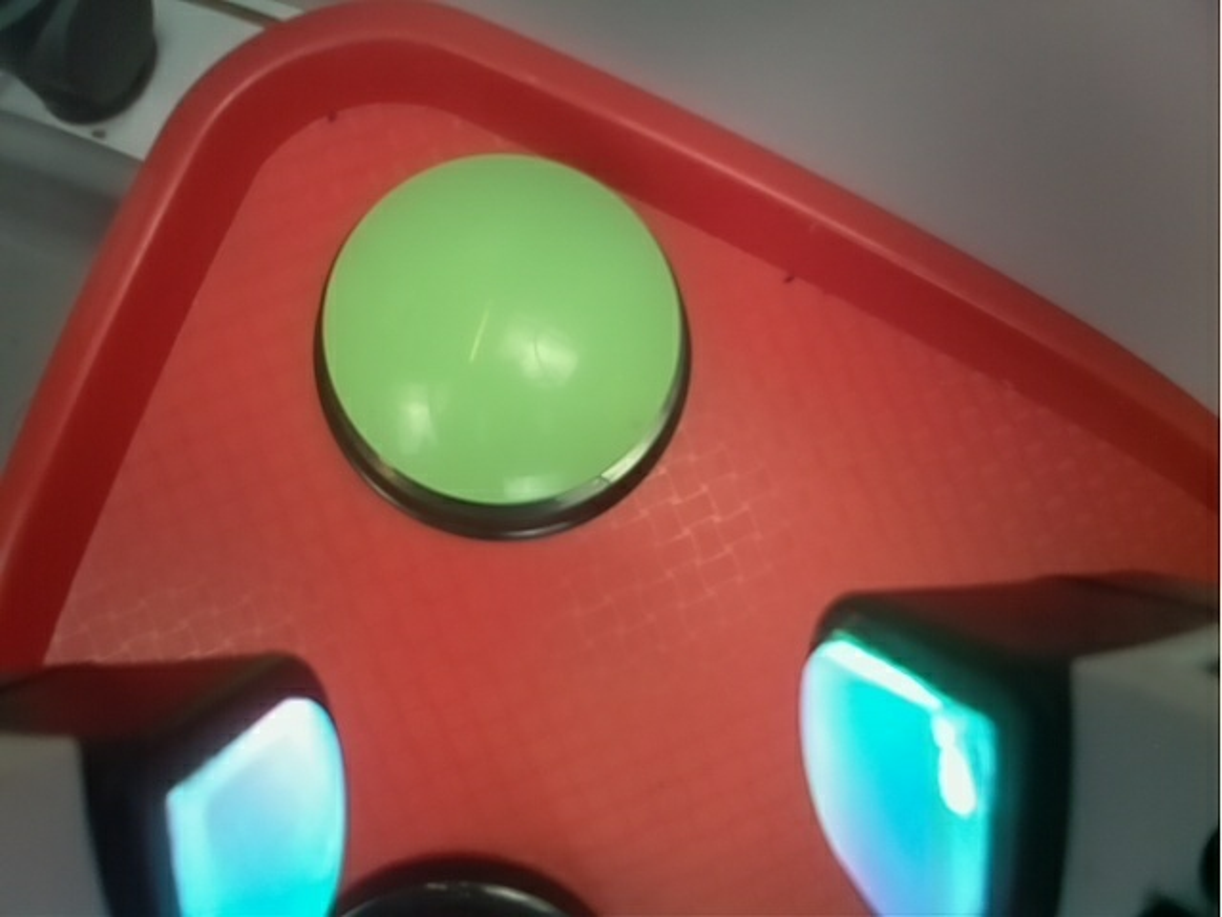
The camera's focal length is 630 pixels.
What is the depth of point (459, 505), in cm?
12.3
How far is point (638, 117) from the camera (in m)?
0.143
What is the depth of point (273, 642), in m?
0.146
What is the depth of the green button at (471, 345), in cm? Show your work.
True size ~ 7.1 cm
Edge pixels: (317, 345), (686, 345)
Size in the image = 686 - 317 = 369 px
Depth = focal length * true size / size in the image = 630 * 7.1 / 369 = 12.1 cm
